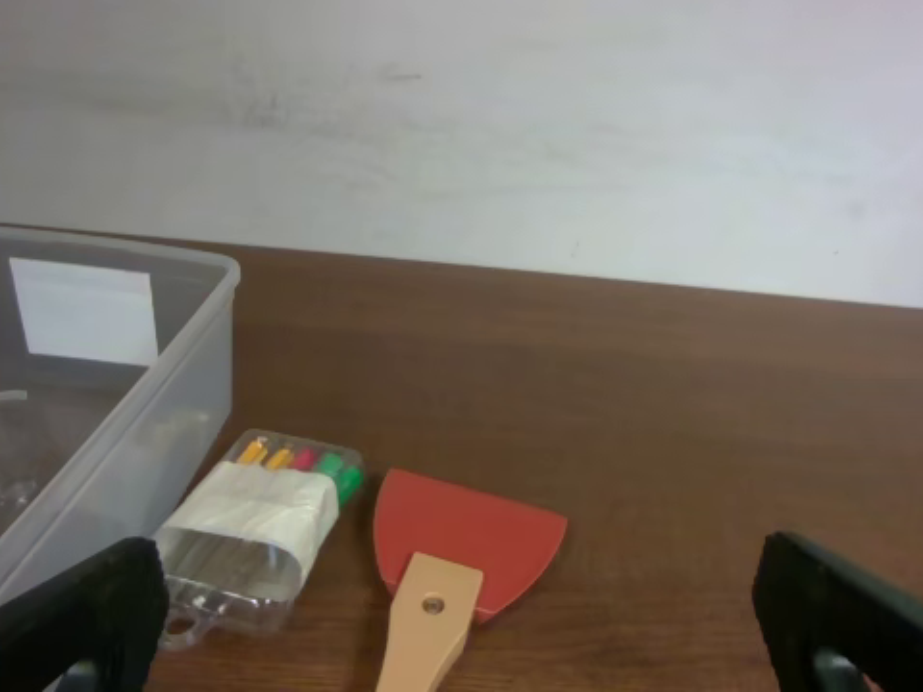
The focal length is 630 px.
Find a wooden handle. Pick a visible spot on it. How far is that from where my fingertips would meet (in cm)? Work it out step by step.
Where the fingertips would meet: at (459, 568), depth ≈ 9.5 cm
Wooden handle: at (458, 573), depth ≈ 28.5 cm
Forward = object depth − fingertip depth = 28.5 − 9.5 = 19.0 cm
Right of the fingertips ≈ -0.2 cm
Down from the fingertips ≈ 6.9 cm
Straight-line distance = √(forward² + right² + down²) = √(19.0² + (-0.2)² + 6.9²) = 20.2 cm
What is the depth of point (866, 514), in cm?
37.4
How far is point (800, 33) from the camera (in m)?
0.536
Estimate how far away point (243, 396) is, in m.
0.405
